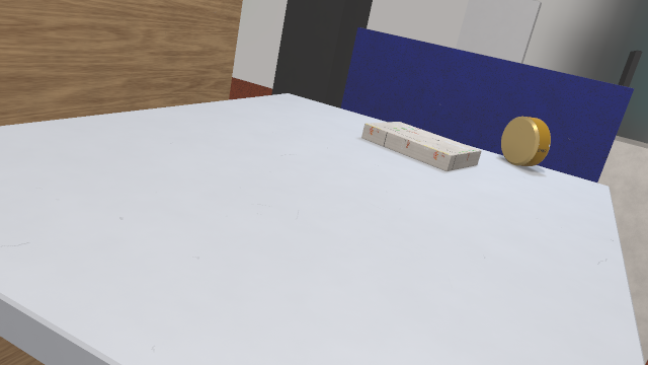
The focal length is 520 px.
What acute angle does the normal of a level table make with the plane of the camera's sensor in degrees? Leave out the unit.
18
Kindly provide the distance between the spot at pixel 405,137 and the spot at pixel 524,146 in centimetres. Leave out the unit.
22.1
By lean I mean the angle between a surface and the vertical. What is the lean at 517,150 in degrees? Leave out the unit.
0
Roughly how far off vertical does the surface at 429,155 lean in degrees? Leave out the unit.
0
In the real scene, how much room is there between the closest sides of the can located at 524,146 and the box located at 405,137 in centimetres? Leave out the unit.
9.3
